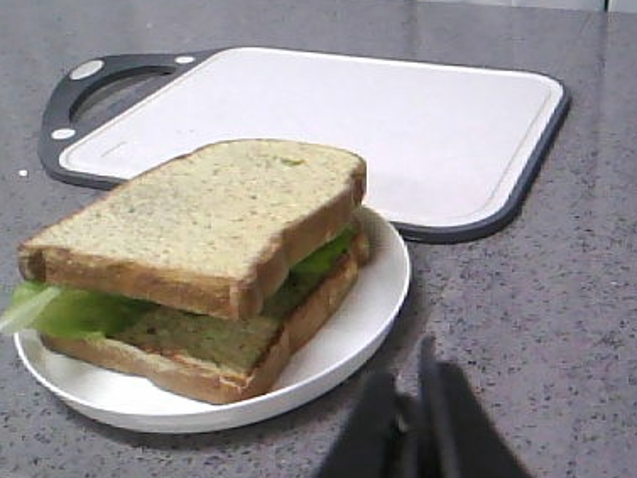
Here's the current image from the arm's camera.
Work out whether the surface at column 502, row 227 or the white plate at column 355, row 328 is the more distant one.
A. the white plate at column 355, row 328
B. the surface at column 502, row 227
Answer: B
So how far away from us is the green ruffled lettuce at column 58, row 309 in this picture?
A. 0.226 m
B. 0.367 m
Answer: B
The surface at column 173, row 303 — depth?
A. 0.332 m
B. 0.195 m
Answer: A
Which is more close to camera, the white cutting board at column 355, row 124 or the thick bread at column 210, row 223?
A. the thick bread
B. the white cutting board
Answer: A
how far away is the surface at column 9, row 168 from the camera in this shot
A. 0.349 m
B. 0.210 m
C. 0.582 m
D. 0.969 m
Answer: C
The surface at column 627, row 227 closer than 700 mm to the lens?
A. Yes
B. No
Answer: A
